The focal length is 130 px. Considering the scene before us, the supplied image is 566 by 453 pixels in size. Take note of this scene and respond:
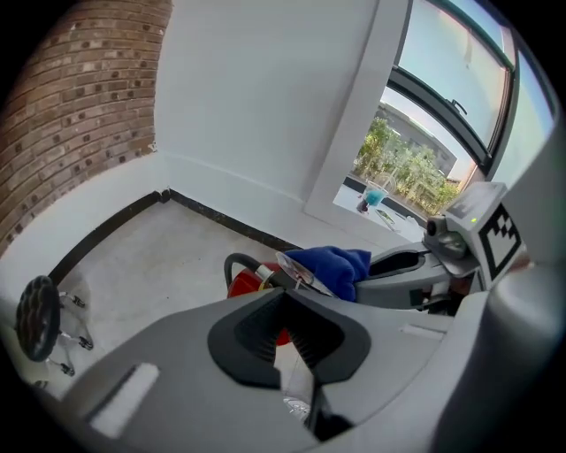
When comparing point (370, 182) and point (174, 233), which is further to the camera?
point (174, 233)

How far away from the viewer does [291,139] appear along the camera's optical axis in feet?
1.405

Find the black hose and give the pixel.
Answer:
[229,265]

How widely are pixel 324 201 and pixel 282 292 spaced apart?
458 mm

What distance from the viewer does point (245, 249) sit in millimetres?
706

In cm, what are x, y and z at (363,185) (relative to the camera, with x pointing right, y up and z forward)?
(46.0, 22.2, 67.5)

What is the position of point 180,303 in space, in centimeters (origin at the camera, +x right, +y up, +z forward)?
(-41.1, -32.4, 41.5)

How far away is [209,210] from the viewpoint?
2.479 feet

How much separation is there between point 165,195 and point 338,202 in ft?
3.642

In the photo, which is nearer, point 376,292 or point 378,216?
point 376,292

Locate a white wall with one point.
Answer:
(256, 98)

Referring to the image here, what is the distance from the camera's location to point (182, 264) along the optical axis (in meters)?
0.540

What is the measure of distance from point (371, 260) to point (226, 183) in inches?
25.80

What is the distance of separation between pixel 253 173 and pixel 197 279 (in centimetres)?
53.2

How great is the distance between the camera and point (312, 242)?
64.1 centimetres

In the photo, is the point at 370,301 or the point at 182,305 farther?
the point at 182,305

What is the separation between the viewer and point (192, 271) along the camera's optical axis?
1.747 feet

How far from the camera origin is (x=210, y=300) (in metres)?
0.467

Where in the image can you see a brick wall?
(80, 98)

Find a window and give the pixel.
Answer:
[424, 149]

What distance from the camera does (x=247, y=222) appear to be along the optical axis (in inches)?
27.82
